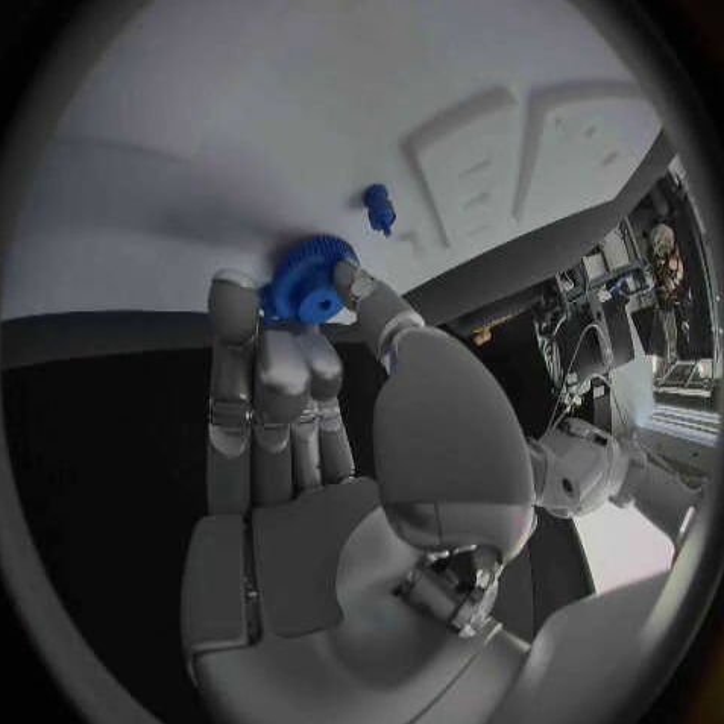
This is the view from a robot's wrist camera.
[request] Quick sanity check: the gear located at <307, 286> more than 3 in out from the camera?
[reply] Yes
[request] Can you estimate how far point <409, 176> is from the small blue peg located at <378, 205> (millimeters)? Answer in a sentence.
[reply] Taking depth into account, the small blue peg located at <378, 205> and point <409, 176> are 21 mm apart.
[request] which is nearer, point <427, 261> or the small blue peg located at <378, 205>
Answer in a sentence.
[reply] Of point <427, 261> and the small blue peg located at <378, 205>, the lower depth value goes to the small blue peg located at <378, 205>.
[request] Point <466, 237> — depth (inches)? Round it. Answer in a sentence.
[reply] Along the camera's viewing axis, point <466, 237> is 5 in out.
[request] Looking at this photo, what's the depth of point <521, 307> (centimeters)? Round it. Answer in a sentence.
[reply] The camera is separated from point <521, 307> by 98 cm.
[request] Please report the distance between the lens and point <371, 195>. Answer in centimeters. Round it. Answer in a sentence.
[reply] The depth of point <371, 195> is 9 cm.
